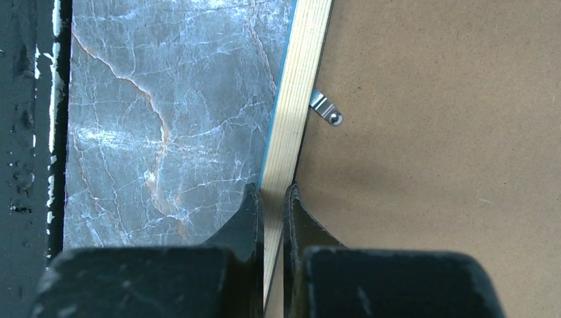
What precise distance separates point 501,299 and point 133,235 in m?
0.222

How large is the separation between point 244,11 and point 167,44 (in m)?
0.040

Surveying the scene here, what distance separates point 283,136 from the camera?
136 mm

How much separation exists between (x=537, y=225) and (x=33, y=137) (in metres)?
0.276

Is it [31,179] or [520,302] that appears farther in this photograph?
[520,302]

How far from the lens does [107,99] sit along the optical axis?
145 millimetres

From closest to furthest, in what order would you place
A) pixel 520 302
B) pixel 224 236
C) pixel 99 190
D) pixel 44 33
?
pixel 224 236
pixel 44 33
pixel 99 190
pixel 520 302

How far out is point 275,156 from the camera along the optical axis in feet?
0.452

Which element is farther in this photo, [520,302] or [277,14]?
[520,302]

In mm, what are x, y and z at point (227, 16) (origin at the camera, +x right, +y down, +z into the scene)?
(-25, -68, 140)

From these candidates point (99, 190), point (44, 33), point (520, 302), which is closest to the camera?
point (44, 33)

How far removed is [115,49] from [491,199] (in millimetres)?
210

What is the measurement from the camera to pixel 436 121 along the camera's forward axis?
0.150 m

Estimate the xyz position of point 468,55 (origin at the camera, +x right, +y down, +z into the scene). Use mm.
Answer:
(92, -50, 143)

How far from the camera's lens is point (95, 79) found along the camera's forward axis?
0.467ft

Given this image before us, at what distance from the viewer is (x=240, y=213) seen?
0.104 metres

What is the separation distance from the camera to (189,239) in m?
0.167

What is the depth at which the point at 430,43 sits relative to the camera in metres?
0.140

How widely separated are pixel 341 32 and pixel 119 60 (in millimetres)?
106

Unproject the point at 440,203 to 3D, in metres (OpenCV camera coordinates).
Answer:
(0.087, 0.024, 0.161)

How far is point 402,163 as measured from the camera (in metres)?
0.154

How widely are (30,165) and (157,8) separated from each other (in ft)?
0.338

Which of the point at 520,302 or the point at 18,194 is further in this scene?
the point at 520,302
